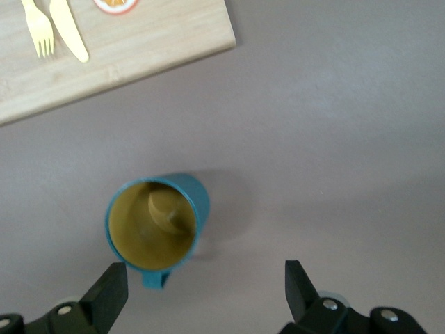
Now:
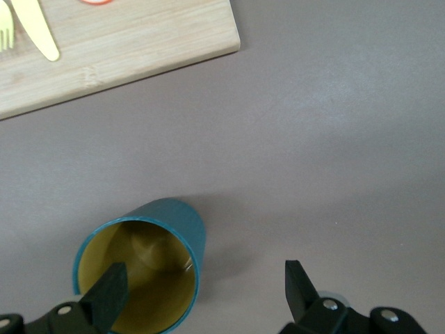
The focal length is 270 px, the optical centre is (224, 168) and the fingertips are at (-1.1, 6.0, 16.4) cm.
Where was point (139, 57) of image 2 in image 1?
[152, 55]
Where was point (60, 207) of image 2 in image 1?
[91, 182]
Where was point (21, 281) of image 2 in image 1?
[63, 242]
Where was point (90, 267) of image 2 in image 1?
[118, 224]
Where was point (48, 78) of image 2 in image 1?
[80, 76]
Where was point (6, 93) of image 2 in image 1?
[48, 89]
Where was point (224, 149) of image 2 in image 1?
[224, 132]
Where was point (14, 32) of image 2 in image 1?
[54, 40]
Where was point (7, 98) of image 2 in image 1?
[49, 93]
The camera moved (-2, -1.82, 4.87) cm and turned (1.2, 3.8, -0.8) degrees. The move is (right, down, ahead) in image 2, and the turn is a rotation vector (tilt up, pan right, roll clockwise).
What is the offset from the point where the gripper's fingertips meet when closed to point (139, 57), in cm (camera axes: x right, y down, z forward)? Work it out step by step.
Match in image 1: (152, 55)
Lens distortion: small
Corrected for the turn = (152, 55) rotated by (-1.2, -3.8, 0.8) degrees = (135, 58)
Shift in x = 135 - 139 = -4 px, too small to triangulate
Depth ~ 24.2 cm
Right of the camera = (x - centre x) * depth / focal length = (139 - 224) * 24.2 / 270 = -7.6 cm
Down from the camera = (y - centre y) * depth / focal length = (57 - 168) * 24.2 / 270 = -9.9 cm
From the fingertips = (right, down, depth) - fingertips = (-7.6, -9.9, 24.2) - (-1.1, 6.0, 16.4) = (-6.5, -15.9, 7.8) cm
Would the fingertips close on that exact spot? no
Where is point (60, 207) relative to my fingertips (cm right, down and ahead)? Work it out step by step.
Match in image 1: (91, 182)
Lens distortion: small
Corrected for the turn = (91, 182) rotated by (-1.2, -3.8, 0.8) degrees = (68, 186)
Shift in y = 186 - 207 = -21 px
Pixels from centre = 186 - 168 = 18 px
Depth = (focal length * move down - pixels from centre * move ahead) / shift = (270 * (-1.82) - 18 * 4.87) / (-21) = (-491.4 - 87.66) / (-21) = -579.06 / (-21) = 27.6 cm
Right of the camera ~ -17.0 cm
Down from the camera ~ 4.1 cm
From the fingertips = (right, down, depth) - fingertips = (-17.0, 4.1, 27.6) - (-1.1, 6.0, 16.4) = (-15.9, -1.9, 11.2) cm
Would the fingertips close on that exact spot? no
